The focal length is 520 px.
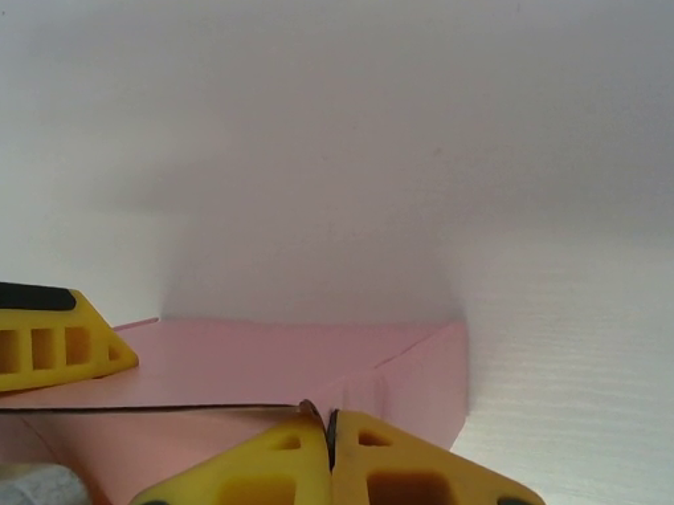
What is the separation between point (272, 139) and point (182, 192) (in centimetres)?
5.6

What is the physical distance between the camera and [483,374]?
7.96 inches

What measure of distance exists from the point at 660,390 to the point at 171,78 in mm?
254

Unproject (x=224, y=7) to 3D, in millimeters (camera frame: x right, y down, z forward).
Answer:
(-56, -121, 252)

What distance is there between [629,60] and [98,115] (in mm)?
256

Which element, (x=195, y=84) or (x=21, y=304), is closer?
(x=21, y=304)

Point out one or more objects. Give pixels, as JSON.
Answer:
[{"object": "paper box", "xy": [273, 361]}]

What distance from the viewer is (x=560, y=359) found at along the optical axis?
192 mm

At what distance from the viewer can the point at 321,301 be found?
0.228 metres

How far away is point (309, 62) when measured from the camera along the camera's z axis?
234 mm

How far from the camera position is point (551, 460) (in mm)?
192

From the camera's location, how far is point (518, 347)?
0.649 feet

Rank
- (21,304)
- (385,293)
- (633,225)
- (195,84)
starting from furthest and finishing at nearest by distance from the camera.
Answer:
(195,84)
(385,293)
(633,225)
(21,304)

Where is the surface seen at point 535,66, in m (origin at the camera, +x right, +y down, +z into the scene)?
(0.076, -0.071, 0.198)

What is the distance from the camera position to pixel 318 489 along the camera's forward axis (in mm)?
66

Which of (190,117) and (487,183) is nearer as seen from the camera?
(487,183)

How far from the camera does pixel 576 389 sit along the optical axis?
0.190 metres

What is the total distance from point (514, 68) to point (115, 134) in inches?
8.00
